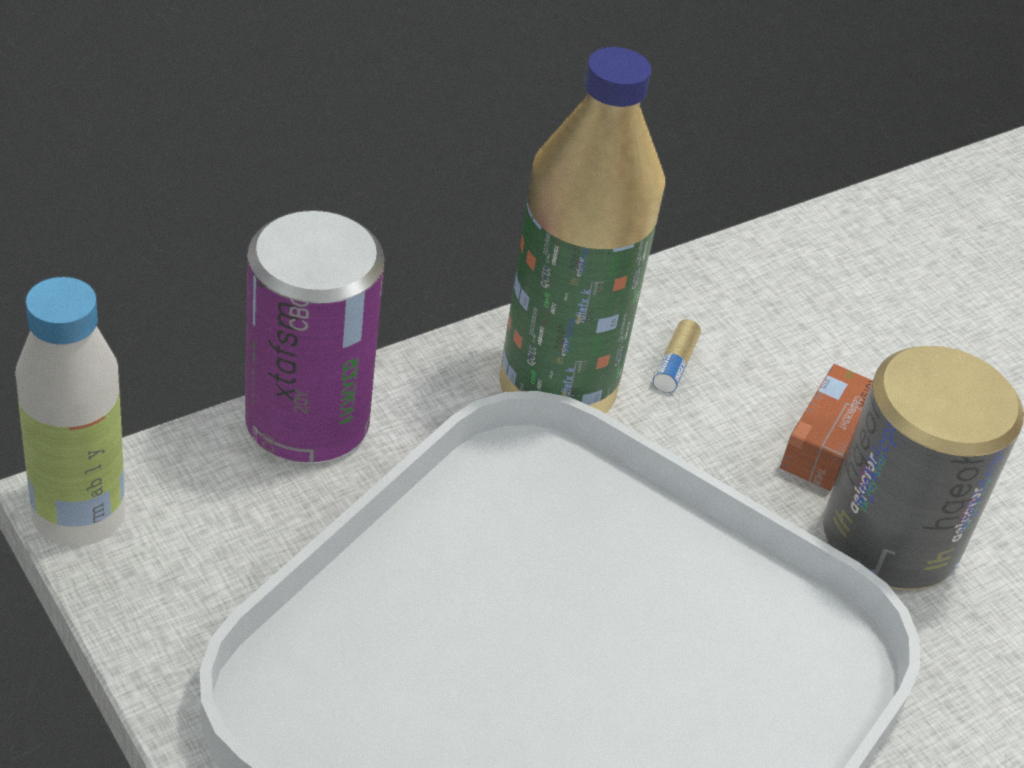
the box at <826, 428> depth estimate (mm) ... 944
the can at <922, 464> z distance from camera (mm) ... 840
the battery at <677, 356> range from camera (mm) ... 990
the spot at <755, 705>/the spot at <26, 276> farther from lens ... spot at <26, 276>
